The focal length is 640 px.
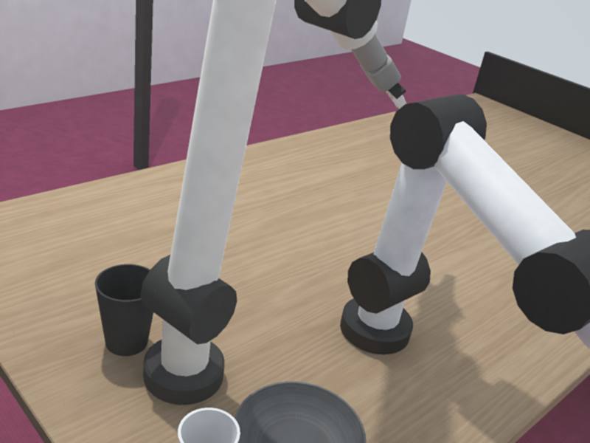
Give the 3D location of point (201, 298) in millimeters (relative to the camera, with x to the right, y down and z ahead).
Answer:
(-118, 98, 814)

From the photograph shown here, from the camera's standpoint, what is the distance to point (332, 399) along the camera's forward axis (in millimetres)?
907

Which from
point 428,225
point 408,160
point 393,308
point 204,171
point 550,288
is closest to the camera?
point 550,288

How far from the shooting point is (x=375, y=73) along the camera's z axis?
1038 millimetres

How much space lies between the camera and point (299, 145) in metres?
1.721

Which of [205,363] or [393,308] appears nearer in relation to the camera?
[205,363]

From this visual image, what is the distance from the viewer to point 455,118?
849 millimetres

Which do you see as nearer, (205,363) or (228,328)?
(205,363)

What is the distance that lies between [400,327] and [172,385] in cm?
39.0

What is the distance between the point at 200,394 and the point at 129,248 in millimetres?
405

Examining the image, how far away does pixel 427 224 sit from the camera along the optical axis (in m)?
0.946

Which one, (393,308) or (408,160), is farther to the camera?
(393,308)

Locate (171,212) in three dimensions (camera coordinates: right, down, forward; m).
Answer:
(-0.257, -0.019, 1.336)

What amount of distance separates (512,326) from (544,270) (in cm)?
51.8

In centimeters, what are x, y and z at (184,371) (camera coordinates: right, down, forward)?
(-15.4, 20.8, 89.3)

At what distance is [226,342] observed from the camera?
1.020 meters

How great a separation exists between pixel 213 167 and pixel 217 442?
1.094ft

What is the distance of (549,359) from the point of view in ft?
3.601

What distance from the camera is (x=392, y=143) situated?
2.944 feet

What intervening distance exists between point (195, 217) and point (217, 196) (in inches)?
1.56

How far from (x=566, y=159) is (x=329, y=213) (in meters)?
0.900

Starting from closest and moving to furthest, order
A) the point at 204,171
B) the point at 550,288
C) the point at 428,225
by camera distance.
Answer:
the point at 550,288, the point at 204,171, the point at 428,225

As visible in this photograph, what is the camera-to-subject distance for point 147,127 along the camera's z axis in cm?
286.9
